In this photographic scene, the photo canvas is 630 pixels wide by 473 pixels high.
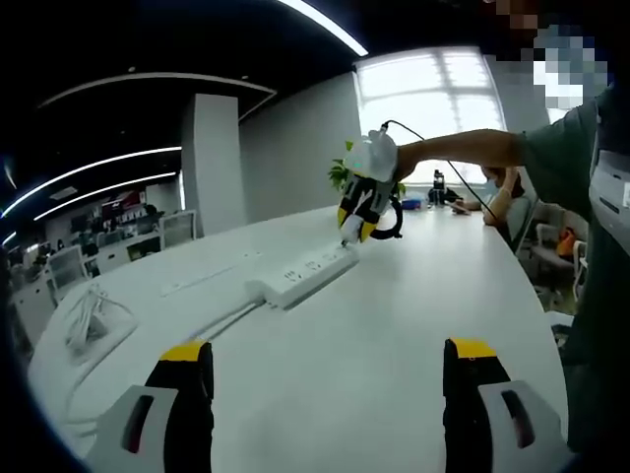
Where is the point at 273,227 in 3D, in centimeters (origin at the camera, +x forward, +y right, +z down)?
(85.3, -21.1, -8.4)

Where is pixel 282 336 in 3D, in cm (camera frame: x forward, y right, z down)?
(20.4, -4.4, 9.4)

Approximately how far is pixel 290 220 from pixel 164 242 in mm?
1433

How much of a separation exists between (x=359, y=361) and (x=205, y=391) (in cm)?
13.6

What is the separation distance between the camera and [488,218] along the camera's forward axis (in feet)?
1.974

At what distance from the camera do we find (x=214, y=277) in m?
0.368

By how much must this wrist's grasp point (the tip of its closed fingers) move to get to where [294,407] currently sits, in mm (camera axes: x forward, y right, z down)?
(-5, -19, 67)

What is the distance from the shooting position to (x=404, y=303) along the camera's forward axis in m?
0.244

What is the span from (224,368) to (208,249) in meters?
0.502

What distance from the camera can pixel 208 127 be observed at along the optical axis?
2291 millimetres

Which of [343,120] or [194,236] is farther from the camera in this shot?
[343,120]

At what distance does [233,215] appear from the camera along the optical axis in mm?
2895

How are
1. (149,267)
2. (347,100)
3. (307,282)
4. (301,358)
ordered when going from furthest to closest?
(347,100) > (149,267) > (307,282) > (301,358)

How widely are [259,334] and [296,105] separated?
320.9 centimetres

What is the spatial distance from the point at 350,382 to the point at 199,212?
2.939 metres

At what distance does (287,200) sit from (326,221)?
2.327 m

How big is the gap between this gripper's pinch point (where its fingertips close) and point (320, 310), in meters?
0.127

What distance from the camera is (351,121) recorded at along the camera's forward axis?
2.231 m

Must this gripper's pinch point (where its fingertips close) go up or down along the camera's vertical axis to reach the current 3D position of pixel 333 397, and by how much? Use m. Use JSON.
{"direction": "down", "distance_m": 0.062}

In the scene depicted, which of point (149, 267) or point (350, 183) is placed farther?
point (149, 267)

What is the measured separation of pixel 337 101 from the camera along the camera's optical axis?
2.233 m

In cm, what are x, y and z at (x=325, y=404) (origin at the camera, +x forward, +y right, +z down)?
(12.1, 0.1, 11.5)

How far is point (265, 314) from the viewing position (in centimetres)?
24.6

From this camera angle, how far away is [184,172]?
250.7 centimetres

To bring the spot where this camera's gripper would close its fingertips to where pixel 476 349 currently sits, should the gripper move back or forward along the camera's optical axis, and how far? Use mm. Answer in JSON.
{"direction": "back", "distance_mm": 49}

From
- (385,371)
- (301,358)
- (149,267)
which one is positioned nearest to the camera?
(385,371)
